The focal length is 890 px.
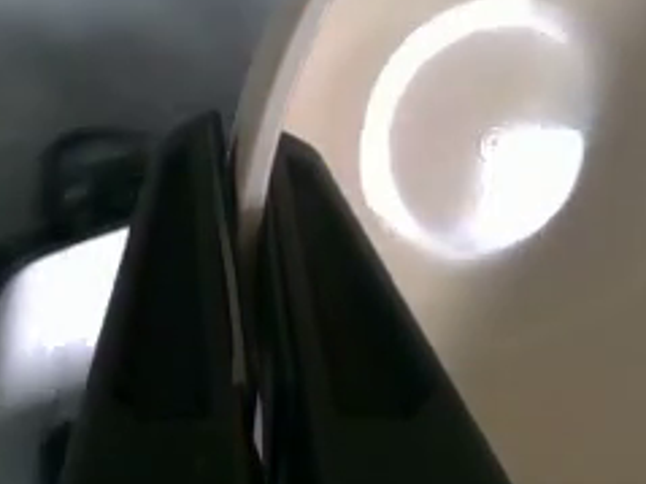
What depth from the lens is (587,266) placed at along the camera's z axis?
18.6cm

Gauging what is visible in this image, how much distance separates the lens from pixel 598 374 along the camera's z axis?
0.600 feet

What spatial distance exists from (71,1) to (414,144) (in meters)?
0.567

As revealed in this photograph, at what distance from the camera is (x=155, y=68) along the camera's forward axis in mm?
714

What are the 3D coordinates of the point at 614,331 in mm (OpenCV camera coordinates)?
(56, 17, 185)

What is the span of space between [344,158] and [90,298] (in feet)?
1.110

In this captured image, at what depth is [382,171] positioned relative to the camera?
0.165m

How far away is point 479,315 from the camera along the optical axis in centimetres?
18.0

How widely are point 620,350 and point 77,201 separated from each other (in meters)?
0.352

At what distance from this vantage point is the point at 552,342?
7.23 inches

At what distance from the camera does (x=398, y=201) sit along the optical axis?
0.168 metres

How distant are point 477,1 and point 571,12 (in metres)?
0.021

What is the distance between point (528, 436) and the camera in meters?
0.177

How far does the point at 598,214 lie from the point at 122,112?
575 mm

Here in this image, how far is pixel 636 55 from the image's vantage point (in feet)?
0.578

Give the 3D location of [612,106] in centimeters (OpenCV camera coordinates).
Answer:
(5.4, -2.6, 18.0)

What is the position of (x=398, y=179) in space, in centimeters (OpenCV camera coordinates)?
(1.3, -1.2, 16.7)
